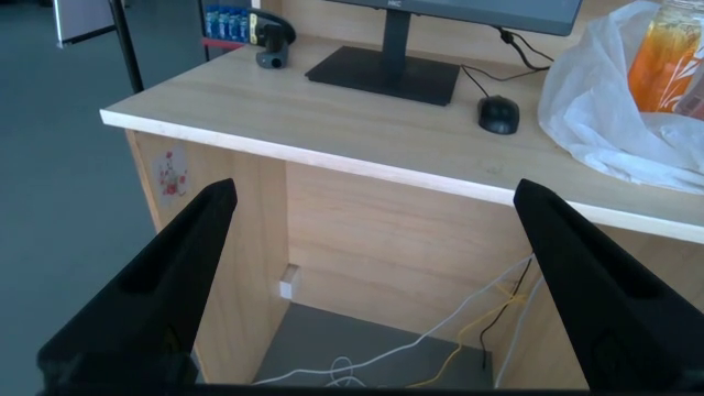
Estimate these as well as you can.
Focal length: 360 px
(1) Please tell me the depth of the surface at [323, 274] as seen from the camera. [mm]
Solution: 1162 mm
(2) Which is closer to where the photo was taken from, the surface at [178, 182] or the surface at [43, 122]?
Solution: the surface at [178, 182]
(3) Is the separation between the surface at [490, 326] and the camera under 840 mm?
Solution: no
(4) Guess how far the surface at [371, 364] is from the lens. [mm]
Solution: 1125 mm
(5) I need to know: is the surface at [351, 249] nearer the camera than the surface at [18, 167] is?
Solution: yes
